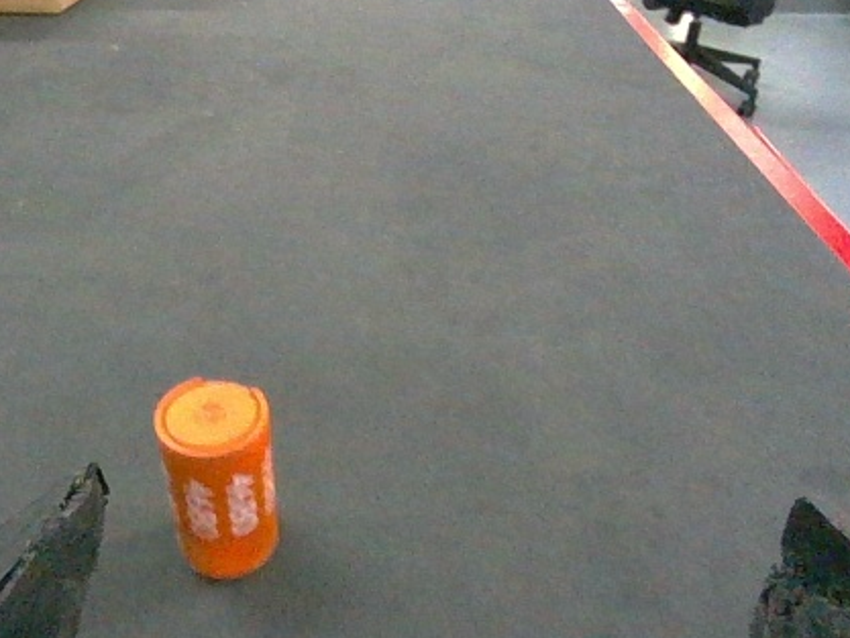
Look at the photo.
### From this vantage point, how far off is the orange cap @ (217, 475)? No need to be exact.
~32 cm

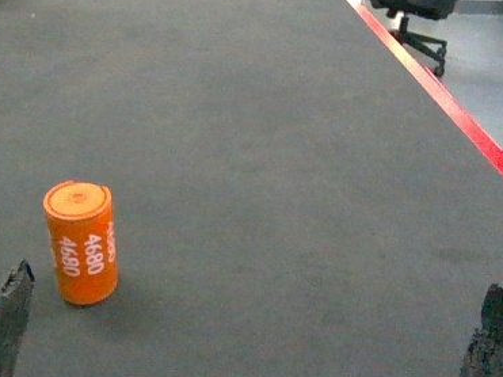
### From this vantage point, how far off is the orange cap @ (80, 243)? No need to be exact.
~37 cm

